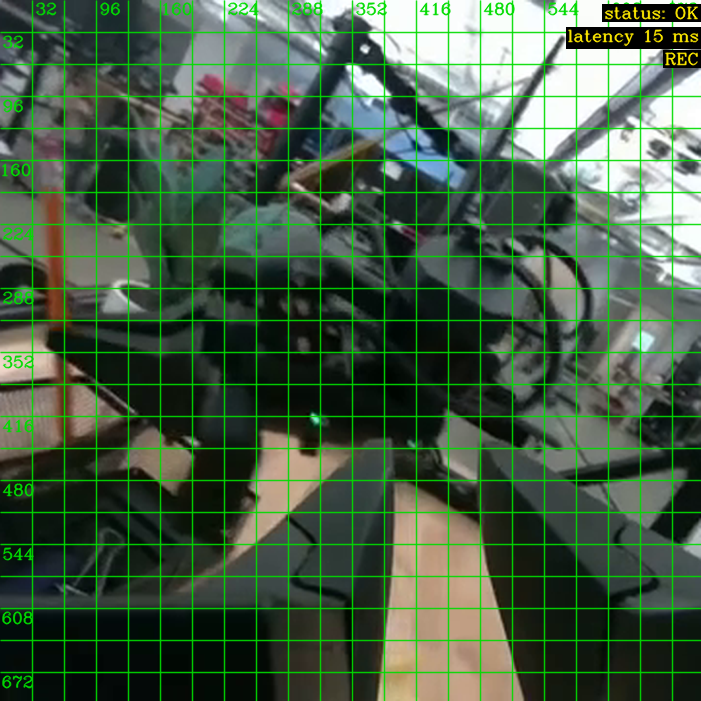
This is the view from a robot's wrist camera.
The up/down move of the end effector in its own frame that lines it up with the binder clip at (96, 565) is 18.2 cm down.
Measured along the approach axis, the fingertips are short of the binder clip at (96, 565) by 20.3 cm.
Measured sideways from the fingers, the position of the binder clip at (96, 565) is 17.6 cm to the left.
